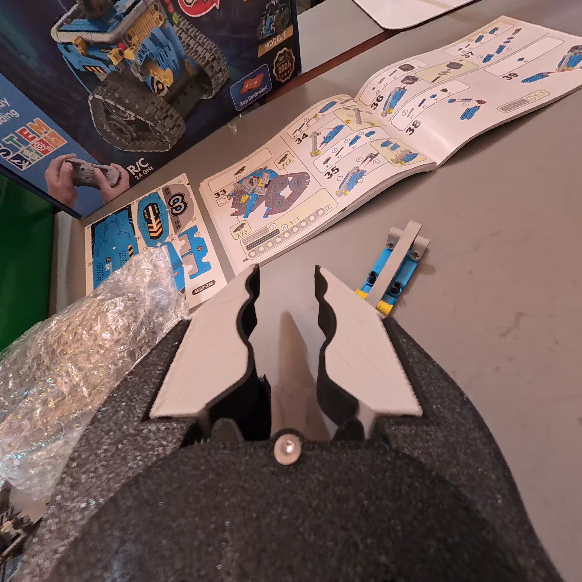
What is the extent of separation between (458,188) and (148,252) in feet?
0.781

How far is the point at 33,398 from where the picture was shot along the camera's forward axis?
0.142 m

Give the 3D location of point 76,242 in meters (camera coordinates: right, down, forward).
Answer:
(-0.238, -0.054, 0.271)

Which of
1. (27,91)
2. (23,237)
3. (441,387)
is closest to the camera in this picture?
(441,387)

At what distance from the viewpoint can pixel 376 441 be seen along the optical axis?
0.215ft

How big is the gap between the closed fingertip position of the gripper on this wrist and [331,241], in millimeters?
58

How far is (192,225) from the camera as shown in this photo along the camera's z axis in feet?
0.781

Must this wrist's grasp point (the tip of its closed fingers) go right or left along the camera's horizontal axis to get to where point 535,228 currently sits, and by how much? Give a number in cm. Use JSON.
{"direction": "right", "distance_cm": 16.1}

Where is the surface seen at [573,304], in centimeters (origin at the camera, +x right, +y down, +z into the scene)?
(16.0, 0.8, 13.8)

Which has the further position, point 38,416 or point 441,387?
point 38,416

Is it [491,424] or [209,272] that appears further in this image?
[209,272]

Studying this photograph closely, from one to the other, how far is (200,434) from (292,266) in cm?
14.5

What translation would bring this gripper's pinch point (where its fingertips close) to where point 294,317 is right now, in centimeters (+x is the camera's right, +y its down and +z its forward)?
(0.2, 3.4, 2.2)

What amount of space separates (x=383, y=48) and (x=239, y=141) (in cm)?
20.2

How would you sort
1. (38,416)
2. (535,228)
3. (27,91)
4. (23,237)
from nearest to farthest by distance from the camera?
(38,416) → (535,228) → (27,91) → (23,237)

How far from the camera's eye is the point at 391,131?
220 mm

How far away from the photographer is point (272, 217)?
21.4cm

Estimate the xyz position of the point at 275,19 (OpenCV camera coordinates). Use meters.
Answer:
(-0.016, -0.276, 0.248)

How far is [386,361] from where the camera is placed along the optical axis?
2.99 inches

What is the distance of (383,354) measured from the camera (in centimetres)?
7.9

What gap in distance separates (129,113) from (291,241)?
0.208 meters

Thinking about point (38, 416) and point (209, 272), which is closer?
point (38, 416)

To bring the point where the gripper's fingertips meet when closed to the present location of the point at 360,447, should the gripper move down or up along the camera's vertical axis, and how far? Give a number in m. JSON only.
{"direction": "down", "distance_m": 0.048}

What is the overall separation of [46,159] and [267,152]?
0.205 metres

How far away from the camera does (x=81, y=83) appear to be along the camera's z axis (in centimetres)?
20.5

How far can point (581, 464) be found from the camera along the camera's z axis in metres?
0.112

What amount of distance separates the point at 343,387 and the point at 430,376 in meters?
0.026
